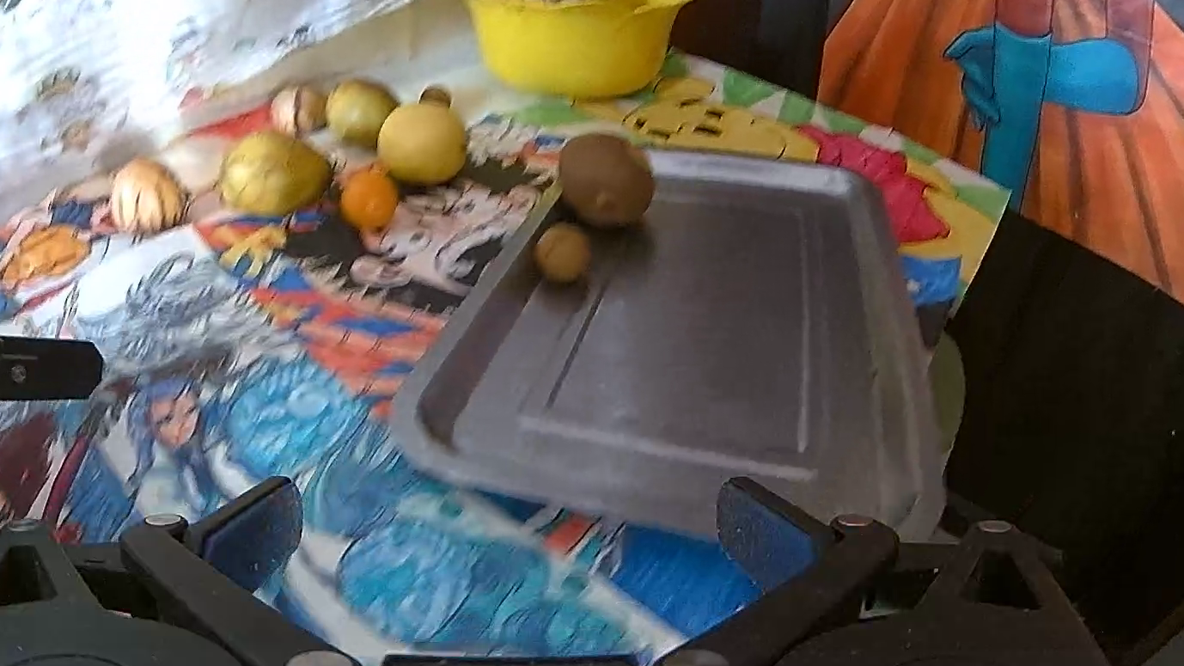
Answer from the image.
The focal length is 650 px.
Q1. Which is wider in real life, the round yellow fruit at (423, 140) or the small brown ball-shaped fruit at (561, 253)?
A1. The round yellow fruit.

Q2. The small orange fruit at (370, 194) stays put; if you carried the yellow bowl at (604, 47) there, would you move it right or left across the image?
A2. Left.

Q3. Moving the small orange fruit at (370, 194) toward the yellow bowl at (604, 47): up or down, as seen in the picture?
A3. Up.

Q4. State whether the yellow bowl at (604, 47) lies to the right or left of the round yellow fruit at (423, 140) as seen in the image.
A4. Right.

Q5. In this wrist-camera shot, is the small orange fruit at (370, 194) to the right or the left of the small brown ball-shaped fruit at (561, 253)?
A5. Left.

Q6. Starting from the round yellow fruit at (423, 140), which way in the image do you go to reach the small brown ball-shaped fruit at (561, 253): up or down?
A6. Down.

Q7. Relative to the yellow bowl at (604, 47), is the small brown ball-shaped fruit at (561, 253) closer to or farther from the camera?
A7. Closer.

